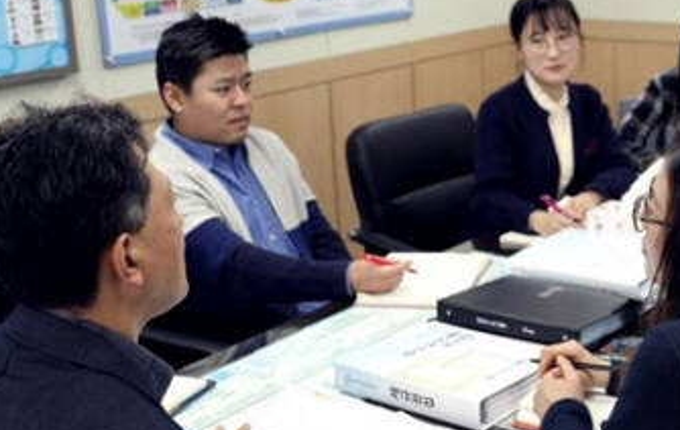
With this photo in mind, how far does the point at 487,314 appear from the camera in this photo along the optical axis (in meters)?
2.10

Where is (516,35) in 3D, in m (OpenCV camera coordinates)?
(0.50, -0.51, 3.42)

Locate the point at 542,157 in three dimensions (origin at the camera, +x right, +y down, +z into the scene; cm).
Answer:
(56, -16, 332)

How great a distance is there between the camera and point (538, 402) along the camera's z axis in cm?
175

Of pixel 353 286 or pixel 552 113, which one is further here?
pixel 552 113

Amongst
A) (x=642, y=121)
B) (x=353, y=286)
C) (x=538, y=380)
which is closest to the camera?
(x=538, y=380)

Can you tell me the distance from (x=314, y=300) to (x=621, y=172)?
1.22m

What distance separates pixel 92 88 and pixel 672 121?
1827mm

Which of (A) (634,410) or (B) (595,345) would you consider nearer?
(A) (634,410)

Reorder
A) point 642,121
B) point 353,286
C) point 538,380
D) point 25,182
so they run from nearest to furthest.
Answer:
1. point 25,182
2. point 538,380
3. point 353,286
4. point 642,121

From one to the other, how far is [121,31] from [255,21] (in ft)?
2.01

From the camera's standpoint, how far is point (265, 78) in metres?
4.45

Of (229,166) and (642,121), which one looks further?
(642,121)

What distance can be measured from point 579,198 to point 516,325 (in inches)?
42.0

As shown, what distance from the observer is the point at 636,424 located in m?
1.40

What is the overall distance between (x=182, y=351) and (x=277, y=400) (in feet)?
2.15

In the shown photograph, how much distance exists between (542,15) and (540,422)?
1.83m

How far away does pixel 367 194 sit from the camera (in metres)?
3.27

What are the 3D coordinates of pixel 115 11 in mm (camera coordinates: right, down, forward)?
(-702, -636, 3917)

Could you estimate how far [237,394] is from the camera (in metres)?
1.92

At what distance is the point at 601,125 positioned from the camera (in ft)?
11.3

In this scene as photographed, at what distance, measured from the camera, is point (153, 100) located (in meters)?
4.07

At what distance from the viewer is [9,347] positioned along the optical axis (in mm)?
1271
